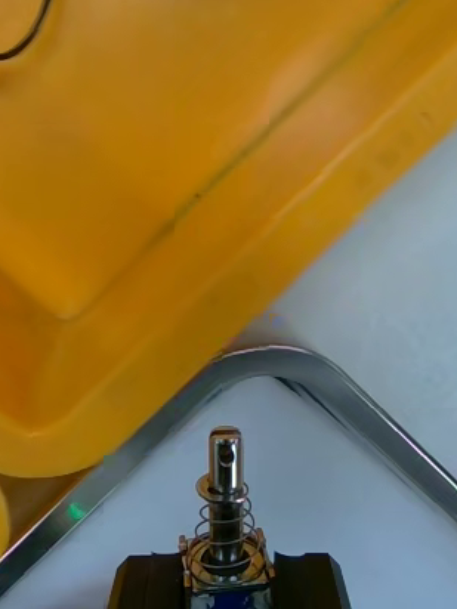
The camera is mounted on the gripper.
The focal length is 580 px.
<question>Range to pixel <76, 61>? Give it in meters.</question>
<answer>I'd estimate 0.182 meters.</answer>
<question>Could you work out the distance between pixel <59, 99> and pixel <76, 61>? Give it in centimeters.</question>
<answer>About 1.3 centimeters apart.</answer>
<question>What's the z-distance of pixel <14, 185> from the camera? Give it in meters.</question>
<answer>Somewhere near 0.193 meters.</answer>
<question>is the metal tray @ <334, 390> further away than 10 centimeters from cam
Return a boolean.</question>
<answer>True</answer>
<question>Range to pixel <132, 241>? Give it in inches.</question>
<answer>It's roughly 8.0 inches from the lens.</answer>
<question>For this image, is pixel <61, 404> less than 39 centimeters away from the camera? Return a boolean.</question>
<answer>True</answer>
